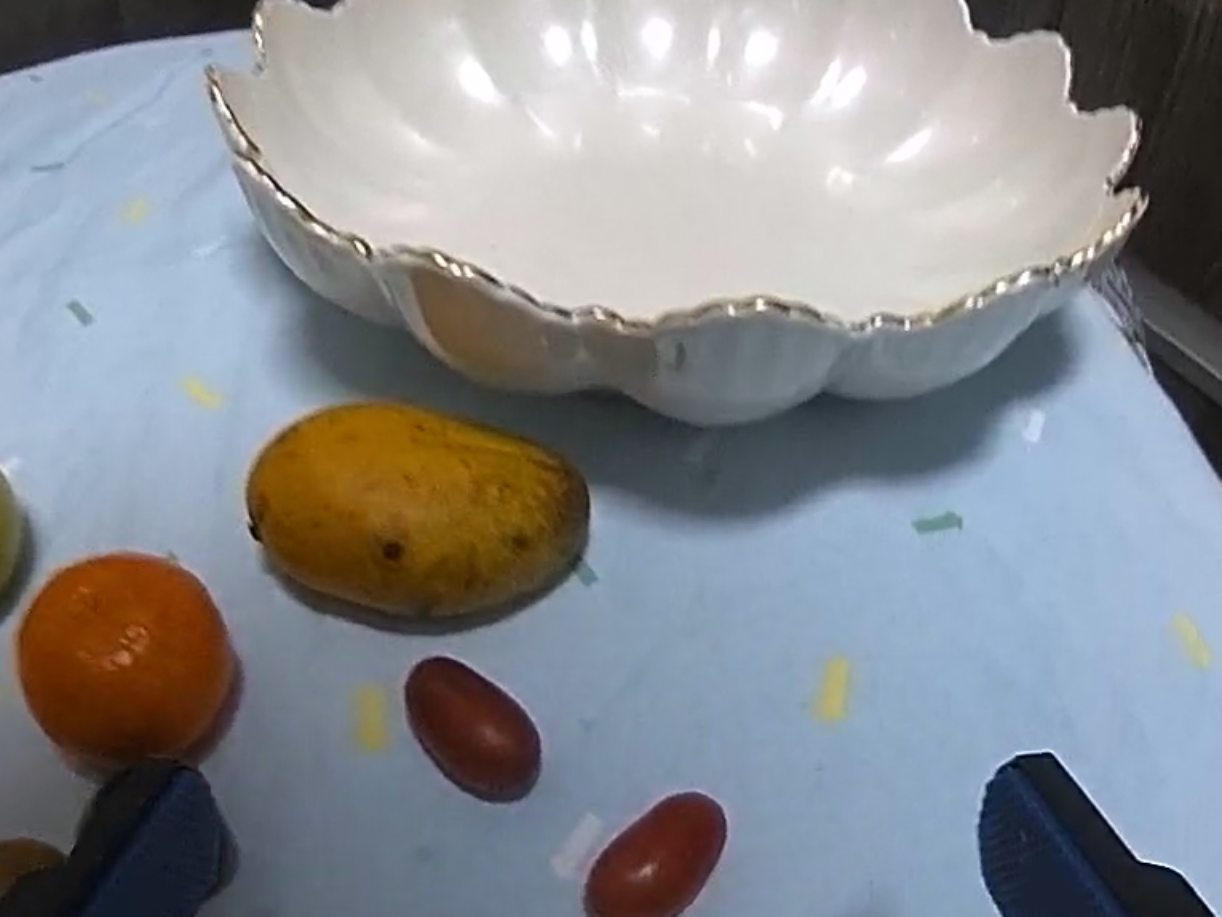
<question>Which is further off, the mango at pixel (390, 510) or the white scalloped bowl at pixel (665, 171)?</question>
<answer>the white scalloped bowl</answer>
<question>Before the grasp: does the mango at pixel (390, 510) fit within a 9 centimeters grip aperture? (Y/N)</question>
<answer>Y</answer>
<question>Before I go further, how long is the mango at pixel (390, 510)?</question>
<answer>7.3 centimeters</answer>
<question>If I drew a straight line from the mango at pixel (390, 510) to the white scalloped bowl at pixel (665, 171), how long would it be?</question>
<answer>20.5 centimeters</answer>
